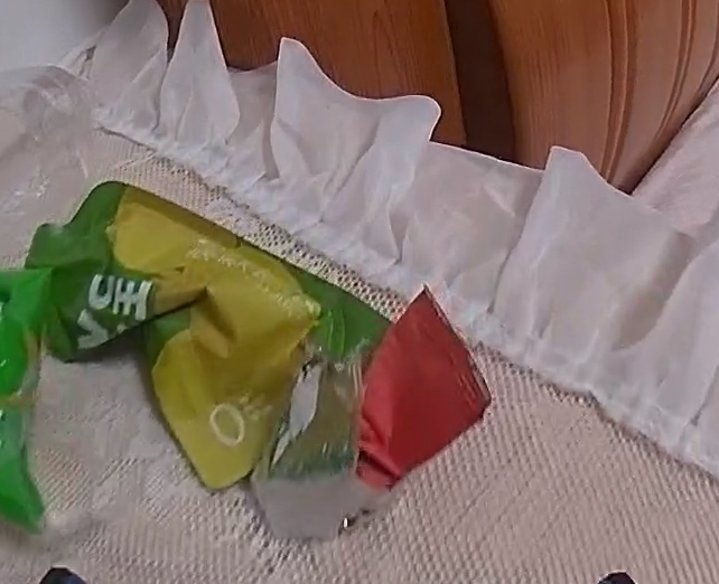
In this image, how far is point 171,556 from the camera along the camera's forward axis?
162 mm

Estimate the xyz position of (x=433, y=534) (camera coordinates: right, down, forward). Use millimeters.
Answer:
(19, 59, 161)

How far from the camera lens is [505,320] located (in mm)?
203

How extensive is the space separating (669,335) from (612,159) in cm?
43.9

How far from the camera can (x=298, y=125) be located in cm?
26.7

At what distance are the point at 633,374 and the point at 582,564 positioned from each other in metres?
0.059

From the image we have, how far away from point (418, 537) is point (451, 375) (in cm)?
4.2

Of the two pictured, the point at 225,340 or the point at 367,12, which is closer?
the point at 225,340

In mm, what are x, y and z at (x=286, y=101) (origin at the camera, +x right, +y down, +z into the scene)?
(-29, -78, 272)

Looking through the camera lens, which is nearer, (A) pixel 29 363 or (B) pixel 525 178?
(A) pixel 29 363

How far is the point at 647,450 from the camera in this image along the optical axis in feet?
0.565

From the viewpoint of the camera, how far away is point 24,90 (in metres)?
0.335

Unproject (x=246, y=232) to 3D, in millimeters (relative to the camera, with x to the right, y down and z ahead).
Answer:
(-40, -22, 245)

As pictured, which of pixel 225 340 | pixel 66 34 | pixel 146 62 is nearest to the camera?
pixel 225 340

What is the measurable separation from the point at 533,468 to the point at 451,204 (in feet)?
0.344

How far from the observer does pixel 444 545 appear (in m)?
0.159

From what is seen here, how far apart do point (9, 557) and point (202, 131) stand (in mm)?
185

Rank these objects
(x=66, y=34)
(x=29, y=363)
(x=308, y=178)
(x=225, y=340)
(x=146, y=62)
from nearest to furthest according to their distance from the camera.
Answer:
(x=29, y=363)
(x=225, y=340)
(x=308, y=178)
(x=146, y=62)
(x=66, y=34)

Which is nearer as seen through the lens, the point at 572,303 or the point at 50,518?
the point at 50,518

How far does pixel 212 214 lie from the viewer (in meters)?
0.254

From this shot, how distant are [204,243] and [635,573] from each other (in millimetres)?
149

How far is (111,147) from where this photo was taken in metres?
0.289

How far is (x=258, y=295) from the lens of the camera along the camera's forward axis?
18.8 cm
